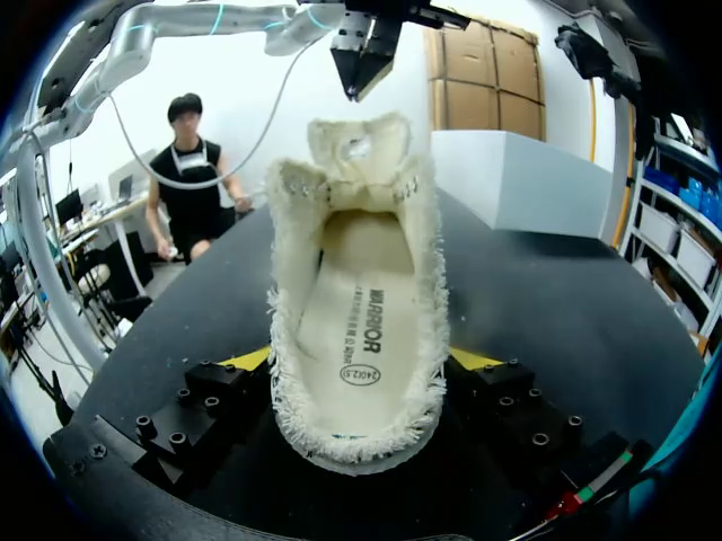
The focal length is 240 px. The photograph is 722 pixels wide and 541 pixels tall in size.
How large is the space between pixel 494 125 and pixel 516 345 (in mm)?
1470

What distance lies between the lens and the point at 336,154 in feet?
0.57

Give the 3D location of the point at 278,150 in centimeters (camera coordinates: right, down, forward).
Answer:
(-53.7, -75.1, 134.1)

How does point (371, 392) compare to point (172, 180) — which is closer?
point (371, 392)

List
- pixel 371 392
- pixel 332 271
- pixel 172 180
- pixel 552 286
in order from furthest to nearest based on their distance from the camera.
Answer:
pixel 172 180 > pixel 552 286 > pixel 332 271 > pixel 371 392

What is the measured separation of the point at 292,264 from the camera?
0.11 meters

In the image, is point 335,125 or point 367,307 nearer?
point 367,307

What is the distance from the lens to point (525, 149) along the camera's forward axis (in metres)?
0.24

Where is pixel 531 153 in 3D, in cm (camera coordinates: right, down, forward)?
(23.6, -15.8, 24.2)

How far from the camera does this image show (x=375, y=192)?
0.18m

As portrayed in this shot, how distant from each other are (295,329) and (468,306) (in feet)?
0.41

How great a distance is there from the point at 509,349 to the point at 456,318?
0.148 feet

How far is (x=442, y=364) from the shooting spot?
0.08m

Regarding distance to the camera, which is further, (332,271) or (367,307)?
(332,271)

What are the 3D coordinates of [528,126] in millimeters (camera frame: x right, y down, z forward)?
(1053, -889, 1039)

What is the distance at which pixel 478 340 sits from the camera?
5.34 inches

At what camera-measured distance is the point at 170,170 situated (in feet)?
2.52

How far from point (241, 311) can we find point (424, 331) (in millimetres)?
136

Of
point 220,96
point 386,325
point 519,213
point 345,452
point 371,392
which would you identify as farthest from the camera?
point 220,96

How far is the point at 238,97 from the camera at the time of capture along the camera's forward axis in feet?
3.66

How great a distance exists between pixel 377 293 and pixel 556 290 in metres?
0.18

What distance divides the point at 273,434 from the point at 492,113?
5.239 ft

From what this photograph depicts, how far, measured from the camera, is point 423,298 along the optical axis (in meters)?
0.10
